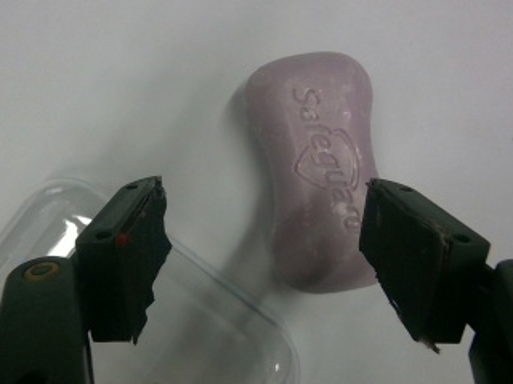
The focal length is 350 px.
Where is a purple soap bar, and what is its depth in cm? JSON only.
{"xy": [308, 90], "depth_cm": 12.9}
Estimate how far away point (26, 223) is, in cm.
15.9
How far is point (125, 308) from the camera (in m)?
0.072
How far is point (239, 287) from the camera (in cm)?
15.3
